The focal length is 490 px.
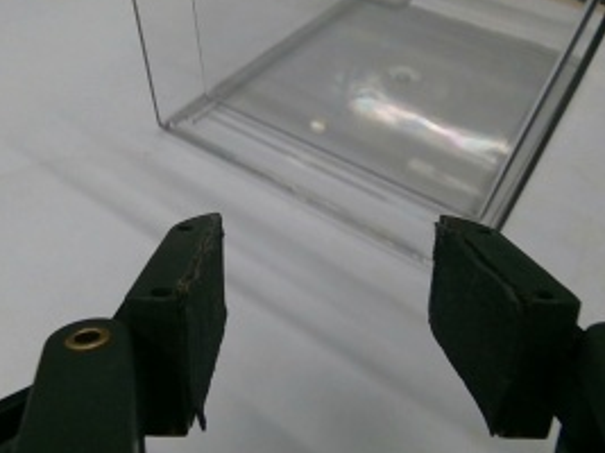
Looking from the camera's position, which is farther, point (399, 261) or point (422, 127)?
point (422, 127)

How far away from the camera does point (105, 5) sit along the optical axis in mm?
320

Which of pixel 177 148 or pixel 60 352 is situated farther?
pixel 177 148

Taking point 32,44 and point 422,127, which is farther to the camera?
point 32,44

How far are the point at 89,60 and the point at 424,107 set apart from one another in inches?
7.40

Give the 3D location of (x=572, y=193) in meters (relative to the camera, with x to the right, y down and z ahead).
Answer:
(0.121, -0.015, 0.224)

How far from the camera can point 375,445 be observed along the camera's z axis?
0.146 meters

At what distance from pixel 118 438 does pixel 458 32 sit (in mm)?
328

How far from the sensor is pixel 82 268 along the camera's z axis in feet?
0.595

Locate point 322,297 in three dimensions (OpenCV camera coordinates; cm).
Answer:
(0.7, 2.6, 17.9)

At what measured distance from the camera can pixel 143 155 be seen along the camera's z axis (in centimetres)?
22.5

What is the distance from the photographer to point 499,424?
79 mm

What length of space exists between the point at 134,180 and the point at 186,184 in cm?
2.3

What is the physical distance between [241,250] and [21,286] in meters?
0.081

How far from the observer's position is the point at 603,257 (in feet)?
0.656

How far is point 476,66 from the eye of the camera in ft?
0.958

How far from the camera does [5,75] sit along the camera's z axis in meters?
0.262

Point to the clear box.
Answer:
(377, 73)
